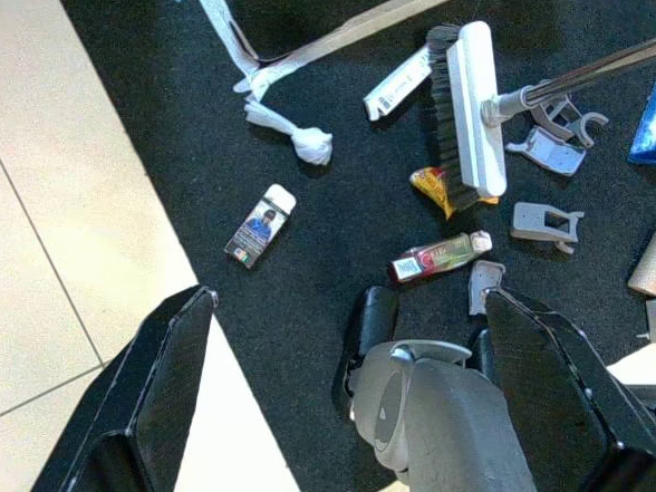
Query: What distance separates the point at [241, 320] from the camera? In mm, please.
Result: 671
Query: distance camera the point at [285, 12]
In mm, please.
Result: 664
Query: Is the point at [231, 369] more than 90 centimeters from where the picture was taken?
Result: No
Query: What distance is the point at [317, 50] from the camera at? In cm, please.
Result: 66.9
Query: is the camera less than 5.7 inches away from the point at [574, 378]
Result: Yes
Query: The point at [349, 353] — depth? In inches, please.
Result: 26.3
